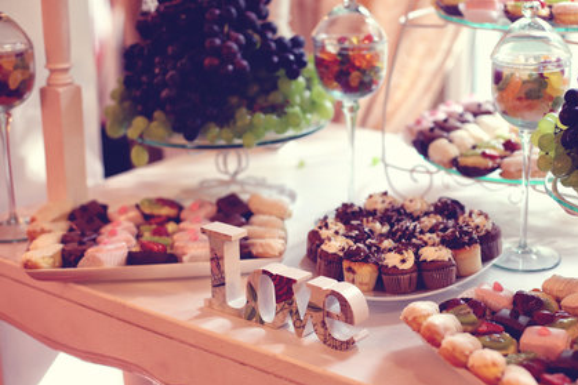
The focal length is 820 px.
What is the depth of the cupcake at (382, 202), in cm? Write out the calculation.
Opposite edges: (364, 209), (397, 198)
Physical size: about 6.6 cm
Apparent size = sqrt((397 - 364)^2 + (209 - 198)^2) = 35 px
Distance = focal length * physical size / apparent size = 820 * 6.6 / 35 = 154.6 cm
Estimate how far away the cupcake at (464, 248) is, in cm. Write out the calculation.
Opposite edges: (453, 226), (474, 274)
Physical size: about 8.4 cm
Apparent size = sqrt((474 - 453)^2 + (274 - 226)^2) = 52 px
Distance = focal length * physical size / apparent size = 820 * 8.4 / 52 = 132.5 cm
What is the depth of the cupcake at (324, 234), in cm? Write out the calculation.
Opposite edges: (307, 257), (341, 223)
Physical size: about 8.2 cm
Apparent size = sqrt((341 - 307)^2 + (257 - 223)^2) = 48 px
Distance = focal length * physical size / apparent size = 820 * 8.2 / 48 = 140.1 cm
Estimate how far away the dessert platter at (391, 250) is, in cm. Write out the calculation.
Opposite edges: (307, 243), (501, 243)
Physical size: about 31.8 cm
Apparent size = 501 - 307 = 194 px
Distance = focal length * physical size / apparent size = 820 * 31.8 / 194 = 134.4 cm
